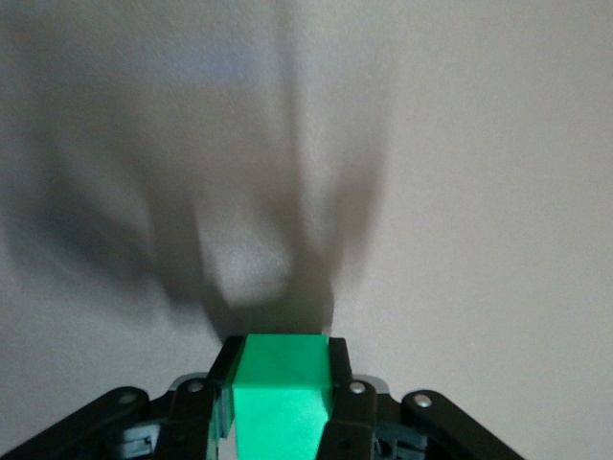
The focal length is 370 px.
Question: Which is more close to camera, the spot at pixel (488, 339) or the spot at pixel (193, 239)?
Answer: spot at pixel (193, 239)

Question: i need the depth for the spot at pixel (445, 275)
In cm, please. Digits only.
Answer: 16.6

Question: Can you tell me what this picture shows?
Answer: A black two-fingered gripper holds a bright green block in front of a plain pale grey surface with blurry shadows cast on it.

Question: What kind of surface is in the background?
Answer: It is a plain, light grey surface with soft dark shadows on it.

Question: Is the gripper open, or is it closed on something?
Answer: Closed on a green block

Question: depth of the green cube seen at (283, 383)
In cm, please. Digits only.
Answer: 12.5

